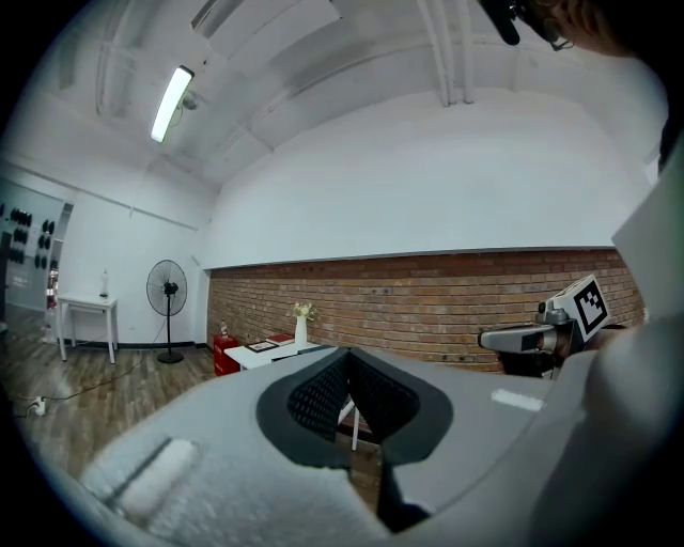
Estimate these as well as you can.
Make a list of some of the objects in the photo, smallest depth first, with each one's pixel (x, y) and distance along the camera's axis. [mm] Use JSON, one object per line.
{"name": "white vase", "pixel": [300, 330], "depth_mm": 1183}
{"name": "red box", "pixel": [223, 364], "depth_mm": 1474}

